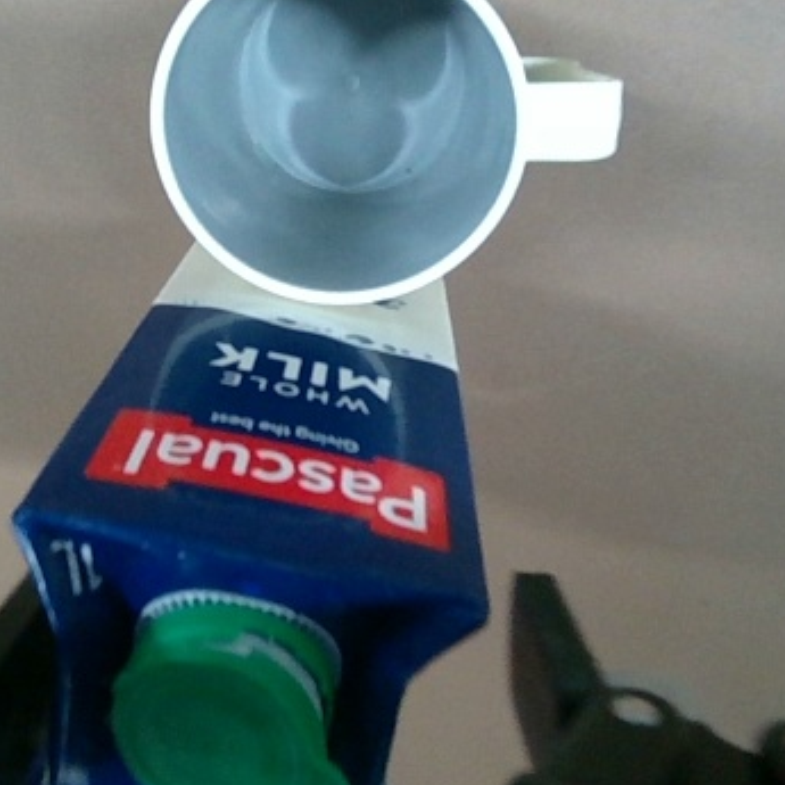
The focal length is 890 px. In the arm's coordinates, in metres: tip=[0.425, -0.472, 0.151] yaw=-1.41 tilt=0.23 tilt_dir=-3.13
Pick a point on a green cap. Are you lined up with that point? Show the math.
Green cap: at (228, 681)
Going straight down, the gripper lands at: (293, 632)
Offset right in the image ≈ -0.004 m
Offset up in the image ≈ 0.025 m, after correcting for the viewing angle (in raw pixels, the point is below the landing spot)
Image right, in the arm's axes = (cos(yaw), sin(yaw)) = (cos(-1.41), sin(-1.41)) = (0.160, -0.987)
Image up, in the arm's axes = (-sin(yaw), cos(yaw)) = (0.987, 0.160)
Move = offset right × image right + offset up × image up = -0.004 × (0.160, -0.987) + 0.025 × (0.987, 0.160) = (0.024, 0.008) m
Target = tip + move = (0.425, -0.472) + (0.024, 0.008) = (0.449, -0.464) m
Distance to move = √(0.024² + 0.008²) = 0.025 m
Lined up (within 0.02 m)? 0.025 ≥ 0.02, so no
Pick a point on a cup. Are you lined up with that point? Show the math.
Cup: at (349, 108)
Going straight down, the gripper lands at: (293, 632)
Offset right in the image ≈ 0.006 m
Offset up in the image ≈ 0.080 m
Image right, in the arm's axes = (cos(yaw), sin(yaw)) = (cos(-1.41), sin(-1.41)) = (0.160, -0.987)
Image up, in the arm's axes = (-sin(yaw), cos(yaw)) = (0.987, 0.160)
Move = offset right × image right + offset up × image up = 0.006 × (0.160, -0.987) + 0.080 × (0.987, 0.160) = (0.080, 0.007) m
Target = tip + move = (0.425, -0.472) + (0.080, 0.007) = (0.505, -0.465) m
Distance to move = √(0.080² + 0.007²) = 0.080 m
Lined up (within 0.02 m)? 0.080 ≥ 0.02, so no
